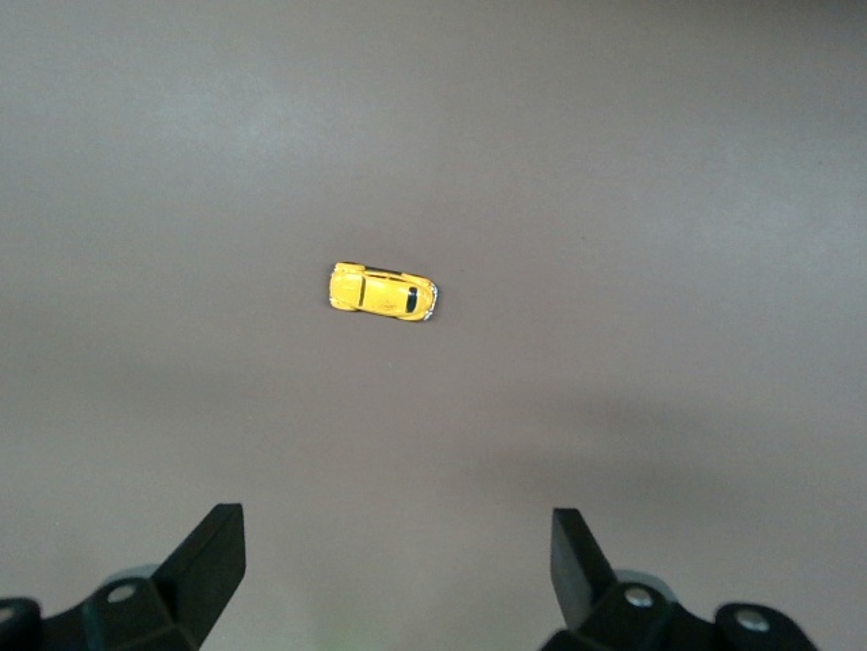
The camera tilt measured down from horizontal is 80 degrees.
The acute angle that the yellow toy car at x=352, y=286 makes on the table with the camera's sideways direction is 11 degrees.
